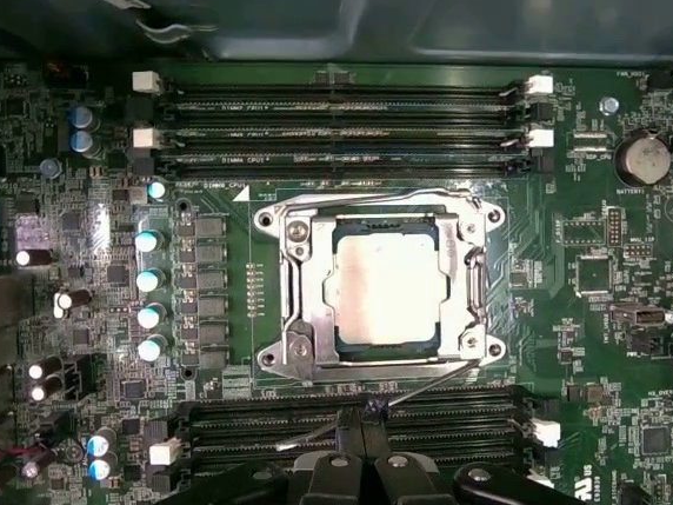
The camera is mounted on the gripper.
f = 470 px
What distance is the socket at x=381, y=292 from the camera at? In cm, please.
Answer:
18.6 cm or so.
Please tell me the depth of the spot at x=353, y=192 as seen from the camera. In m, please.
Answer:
Around 0.189 m.
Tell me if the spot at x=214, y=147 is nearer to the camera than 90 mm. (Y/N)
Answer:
N
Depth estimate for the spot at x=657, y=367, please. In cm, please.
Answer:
20.8 cm or so.
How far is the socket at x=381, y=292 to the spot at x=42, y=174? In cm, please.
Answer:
About 14.0 cm.
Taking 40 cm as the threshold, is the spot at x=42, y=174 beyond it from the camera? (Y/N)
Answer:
N
